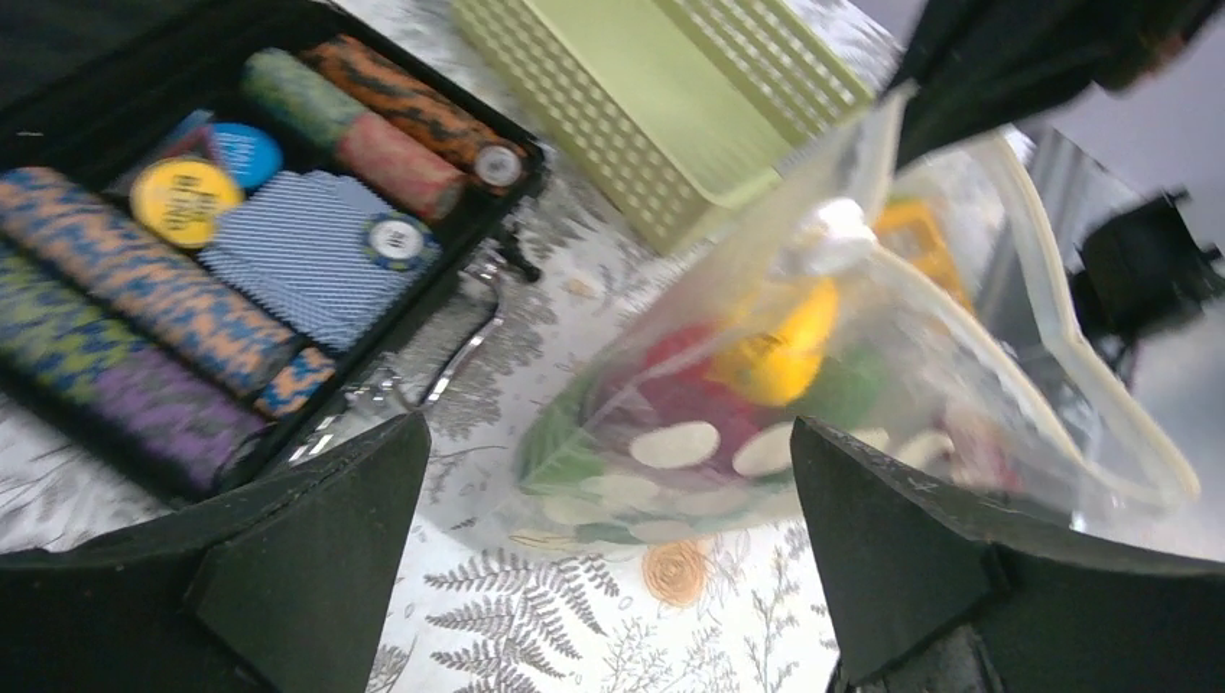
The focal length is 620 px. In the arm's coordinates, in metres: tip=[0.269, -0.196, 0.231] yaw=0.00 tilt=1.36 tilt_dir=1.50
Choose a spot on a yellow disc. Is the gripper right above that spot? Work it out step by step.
Yellow disc: pixel (185, 191)
Spot straight below the gripper: (496, 567)
Error right in the picture ≈ -0.193 m
Error up in the picture ≈ 0.188 m
Picture right, in the arm's axes = (cos(yaw), sin(yaw)) = (cos(0.00), sin(0.00)) = (1.000, 0.000)
Picture up, in the arm's axes = (-sin(yaw), cos(yaw)) = (0.000, 1.000)
Move = error right * picture right + error up * picture up = -0.193 * (1.000, 0.000) + 0.188 * (0.000, 1.000) = (-0.193, 0.188) m
Goal = tip + move = (0.269, -0.196) + (-0.193, 0.188) = (0.076, -0.008) m
Length of the move = sqrt((-0.193)^2 + 0.188^2) = 0.269 m
Lined up (within 0.02 m)? 0.269 >= 0.02, so no
